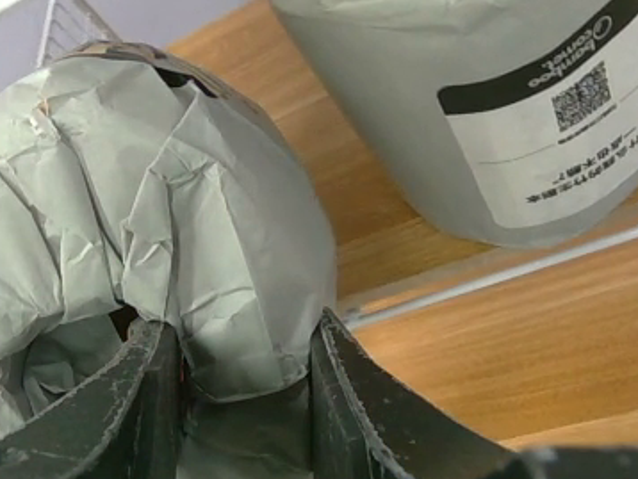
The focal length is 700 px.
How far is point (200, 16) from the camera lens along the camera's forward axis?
0.681 metres

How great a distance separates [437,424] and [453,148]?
10.9 cm

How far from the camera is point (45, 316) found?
0.124m

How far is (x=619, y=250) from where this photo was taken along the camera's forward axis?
0.461 m

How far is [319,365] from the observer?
0.366ft

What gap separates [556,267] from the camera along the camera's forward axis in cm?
47.3

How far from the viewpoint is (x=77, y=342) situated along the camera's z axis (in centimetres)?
13.4

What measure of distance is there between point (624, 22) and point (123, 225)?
0.115m

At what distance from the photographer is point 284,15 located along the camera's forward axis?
163mm

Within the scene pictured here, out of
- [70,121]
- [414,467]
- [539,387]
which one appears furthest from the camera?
[539,387]

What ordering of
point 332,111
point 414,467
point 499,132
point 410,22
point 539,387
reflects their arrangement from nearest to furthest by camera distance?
point 414,467 < point 410,22 < point 499,132 < point 332,111 < point 539,387

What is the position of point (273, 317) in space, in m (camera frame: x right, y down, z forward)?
(-0.008, 0.014, 0.127)

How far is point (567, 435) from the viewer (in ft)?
1.381

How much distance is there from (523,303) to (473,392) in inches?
2.66

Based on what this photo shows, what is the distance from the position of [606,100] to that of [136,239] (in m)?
0.117

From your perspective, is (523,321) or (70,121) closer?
(70,121)

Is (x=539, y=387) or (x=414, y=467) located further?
(x=539, y=387)

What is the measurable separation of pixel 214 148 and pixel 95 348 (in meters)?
0.047

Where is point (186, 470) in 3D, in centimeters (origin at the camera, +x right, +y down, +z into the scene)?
(-2.5, 4.4, 13.2)

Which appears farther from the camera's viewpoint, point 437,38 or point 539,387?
point 539,387

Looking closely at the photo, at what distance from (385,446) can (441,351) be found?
16.17 inches

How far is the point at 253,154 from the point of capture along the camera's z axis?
0.440ft

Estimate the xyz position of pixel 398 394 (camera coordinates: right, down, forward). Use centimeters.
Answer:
(1.1, 2.2, 9.9)
